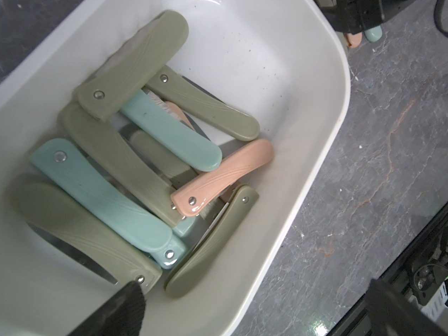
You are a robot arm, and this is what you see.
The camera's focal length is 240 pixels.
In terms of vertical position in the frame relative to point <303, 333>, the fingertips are further up.
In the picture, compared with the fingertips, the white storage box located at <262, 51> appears higher.
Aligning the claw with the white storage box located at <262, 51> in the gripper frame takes 0.9cm right and 6.9cm up.
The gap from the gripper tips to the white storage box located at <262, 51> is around 19.8cm.
